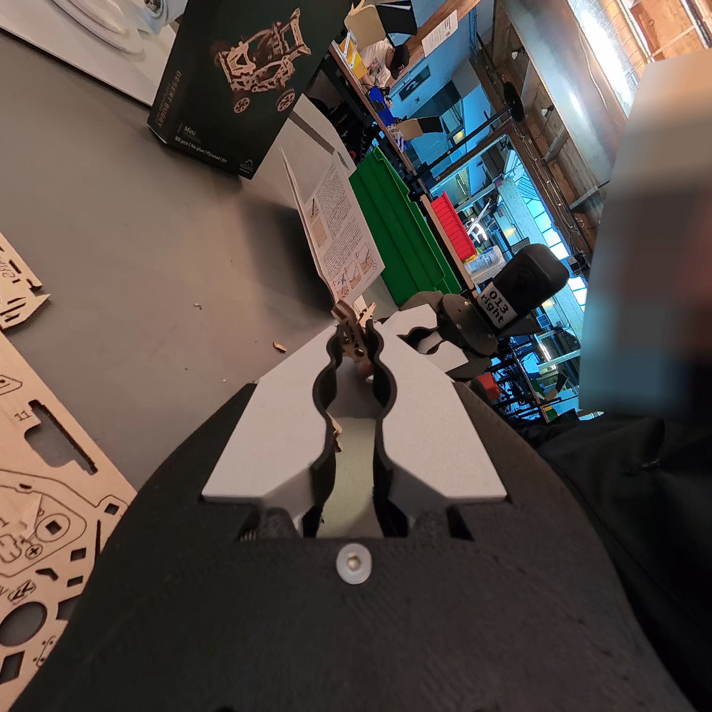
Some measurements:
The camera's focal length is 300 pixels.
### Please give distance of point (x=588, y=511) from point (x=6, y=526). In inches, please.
My estimate is 13.9 in.

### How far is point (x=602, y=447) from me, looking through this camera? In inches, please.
Looks like 11.6 in.

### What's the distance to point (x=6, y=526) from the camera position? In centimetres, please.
I'd estimate 9.0 cm.

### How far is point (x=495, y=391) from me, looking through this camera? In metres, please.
Roughly 4.558 m.

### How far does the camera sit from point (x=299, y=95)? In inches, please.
Point (x=299, y=95) sits about 10.4 in away.

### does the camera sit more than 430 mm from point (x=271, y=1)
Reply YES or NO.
NO

